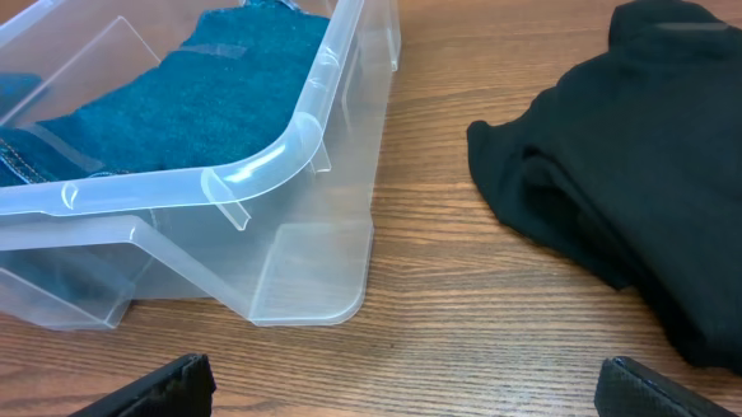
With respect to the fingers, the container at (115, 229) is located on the left.
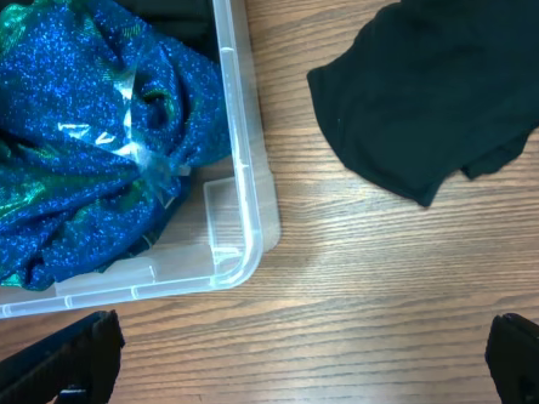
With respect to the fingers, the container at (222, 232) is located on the left.
